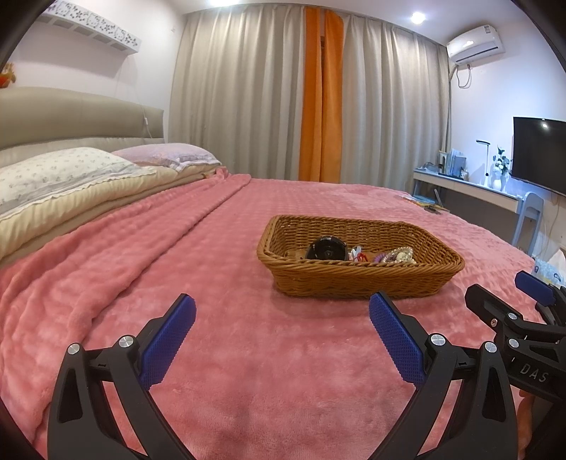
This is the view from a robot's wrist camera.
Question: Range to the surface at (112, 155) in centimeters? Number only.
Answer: 50.2

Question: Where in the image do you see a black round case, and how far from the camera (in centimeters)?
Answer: (325, 249), 29.8 centimetres

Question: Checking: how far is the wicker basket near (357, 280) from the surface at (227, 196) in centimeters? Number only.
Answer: 66.7

